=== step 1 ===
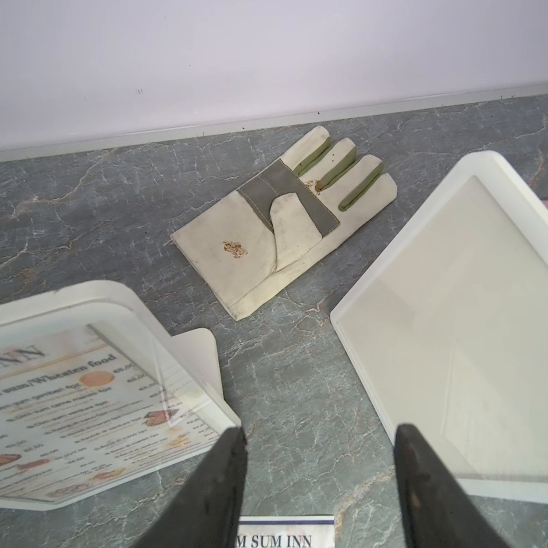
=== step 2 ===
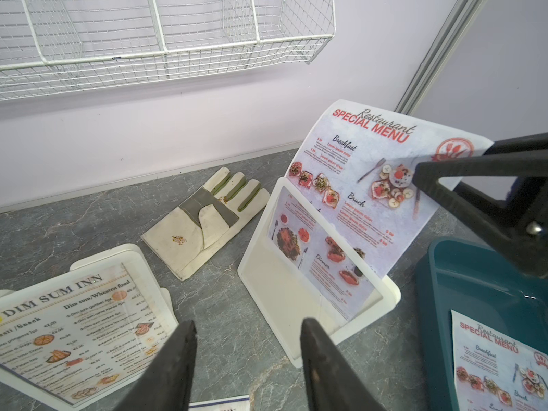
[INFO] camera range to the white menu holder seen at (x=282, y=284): 31.4 centimetres.
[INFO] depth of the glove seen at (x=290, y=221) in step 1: 37.1 centimetres.
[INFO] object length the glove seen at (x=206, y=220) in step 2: 24.6 centimetres.
